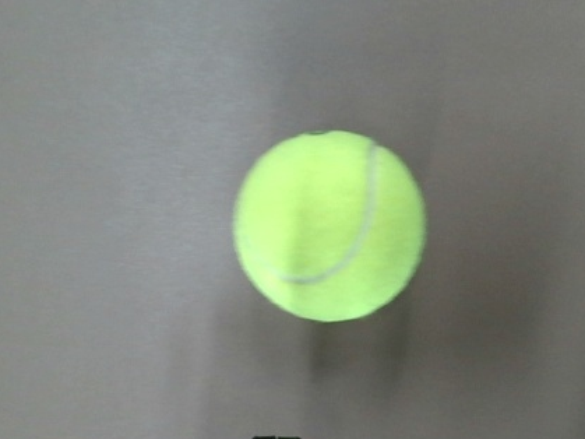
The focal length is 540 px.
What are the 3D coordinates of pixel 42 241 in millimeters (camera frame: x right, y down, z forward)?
(-99, 9, 216)

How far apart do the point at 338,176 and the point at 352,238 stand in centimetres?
2.1

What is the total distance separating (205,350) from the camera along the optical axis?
0.710 feet

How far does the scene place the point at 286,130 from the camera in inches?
8.43

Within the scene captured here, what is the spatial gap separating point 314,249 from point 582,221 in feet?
0.380

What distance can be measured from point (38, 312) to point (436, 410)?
0.166m

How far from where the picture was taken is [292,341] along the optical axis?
0.216 meters

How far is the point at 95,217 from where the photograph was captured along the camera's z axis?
8.48 inches

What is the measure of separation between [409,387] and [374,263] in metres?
0.069

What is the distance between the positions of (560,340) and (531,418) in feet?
0.115

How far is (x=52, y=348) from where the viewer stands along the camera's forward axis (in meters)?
0.217

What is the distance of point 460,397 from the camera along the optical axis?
0.216 m

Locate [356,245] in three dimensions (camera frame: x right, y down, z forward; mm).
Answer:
(21, 9, 177)

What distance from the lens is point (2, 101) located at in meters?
0.214

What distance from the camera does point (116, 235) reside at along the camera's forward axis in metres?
0.216

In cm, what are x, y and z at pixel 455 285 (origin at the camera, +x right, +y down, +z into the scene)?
(6.6, 2.7, 21.5)

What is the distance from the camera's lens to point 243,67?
0.213 meters

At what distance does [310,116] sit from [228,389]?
11.4cm
